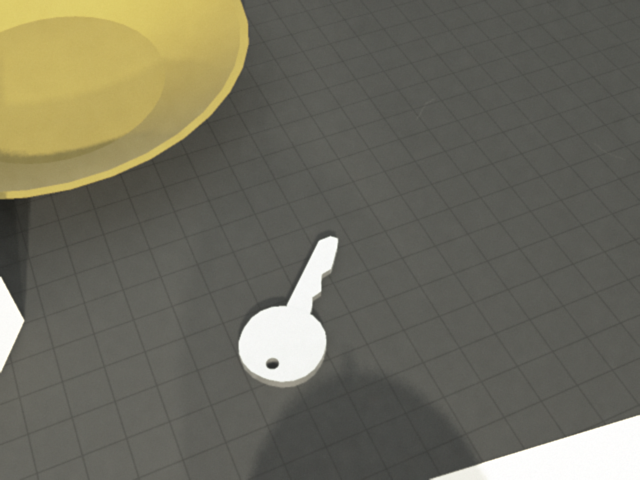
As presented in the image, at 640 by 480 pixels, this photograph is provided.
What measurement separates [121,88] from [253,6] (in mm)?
75

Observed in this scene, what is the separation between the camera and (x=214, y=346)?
9.27 inches

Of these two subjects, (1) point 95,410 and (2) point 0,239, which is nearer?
(1) point 95,410

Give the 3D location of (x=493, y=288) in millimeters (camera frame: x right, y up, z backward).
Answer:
(54, -15, -248)

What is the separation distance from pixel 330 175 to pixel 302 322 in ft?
0.210

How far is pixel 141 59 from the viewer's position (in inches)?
12.31

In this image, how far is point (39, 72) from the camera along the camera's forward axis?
12.12 inches

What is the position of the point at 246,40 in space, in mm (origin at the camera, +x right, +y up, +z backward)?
(-27, 73, -290)

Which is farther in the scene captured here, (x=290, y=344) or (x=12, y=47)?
(x=12, y=47)

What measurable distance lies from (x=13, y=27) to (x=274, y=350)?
19.0cm

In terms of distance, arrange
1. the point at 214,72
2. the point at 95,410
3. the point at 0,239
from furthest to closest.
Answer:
the point at 214,72 > the point at 0,239 > the point at 95,410

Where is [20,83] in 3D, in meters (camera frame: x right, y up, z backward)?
(-0.115, 0.060, -0.304)

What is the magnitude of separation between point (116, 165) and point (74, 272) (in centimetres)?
3.7

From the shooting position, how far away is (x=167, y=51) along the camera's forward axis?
313 millimetres

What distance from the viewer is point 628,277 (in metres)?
0.251

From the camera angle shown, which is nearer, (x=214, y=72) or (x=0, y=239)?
(x=0, y=239)

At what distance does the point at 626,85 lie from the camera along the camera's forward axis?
0.308 meters

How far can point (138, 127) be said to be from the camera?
0.942ft

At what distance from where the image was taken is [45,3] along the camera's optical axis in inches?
13.02

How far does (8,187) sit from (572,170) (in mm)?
190

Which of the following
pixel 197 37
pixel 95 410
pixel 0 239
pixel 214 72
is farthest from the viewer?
pixel 197 37

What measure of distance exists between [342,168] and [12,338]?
0.122m

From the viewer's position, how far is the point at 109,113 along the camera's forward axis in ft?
0.962
